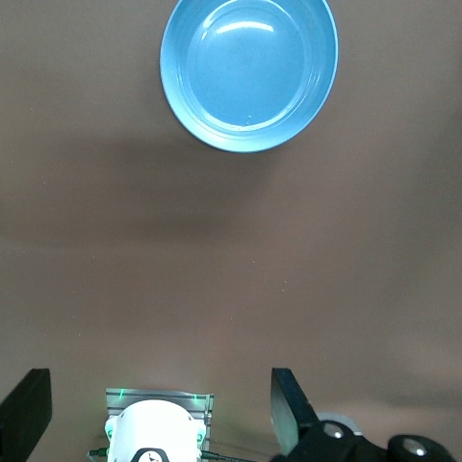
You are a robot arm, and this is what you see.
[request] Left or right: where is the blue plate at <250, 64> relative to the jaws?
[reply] right
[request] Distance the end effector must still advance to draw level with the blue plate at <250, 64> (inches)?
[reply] 11.5 in
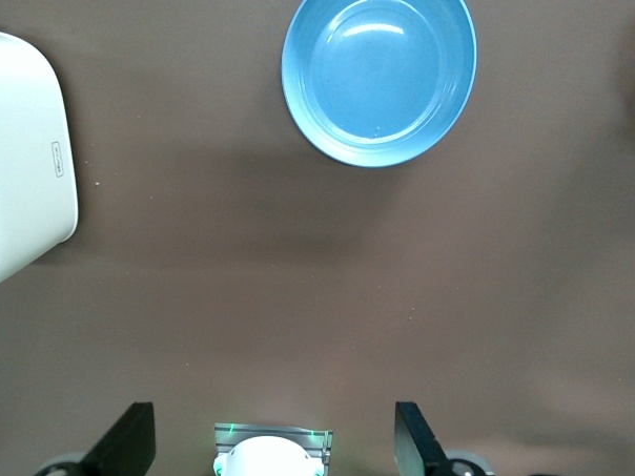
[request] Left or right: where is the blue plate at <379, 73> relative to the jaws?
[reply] right
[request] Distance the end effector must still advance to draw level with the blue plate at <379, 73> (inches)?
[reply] 11.4 in
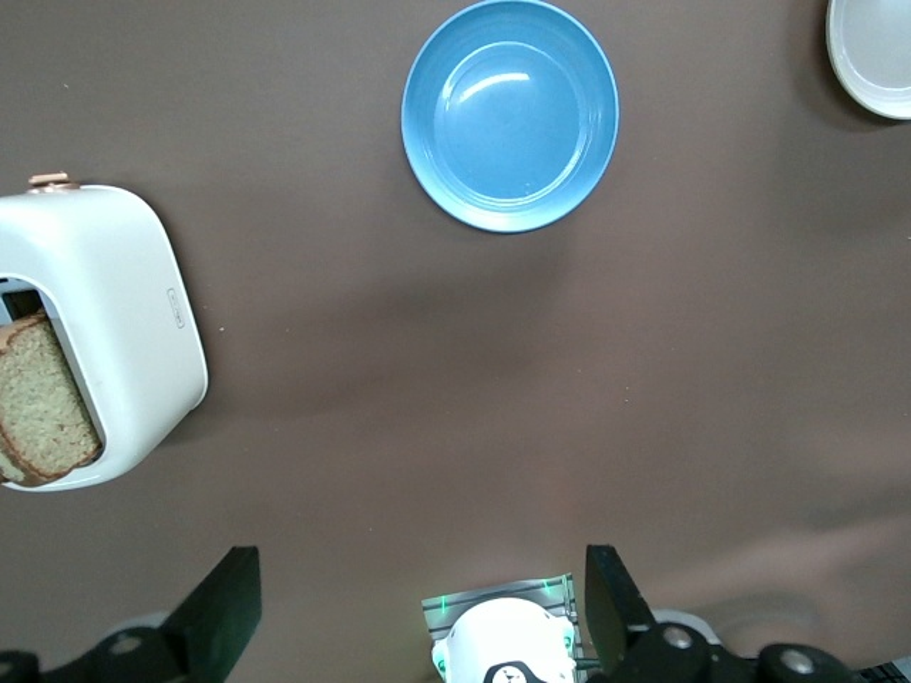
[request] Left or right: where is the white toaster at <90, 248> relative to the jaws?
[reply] left
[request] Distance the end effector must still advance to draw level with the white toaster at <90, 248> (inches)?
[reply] 9.7 in
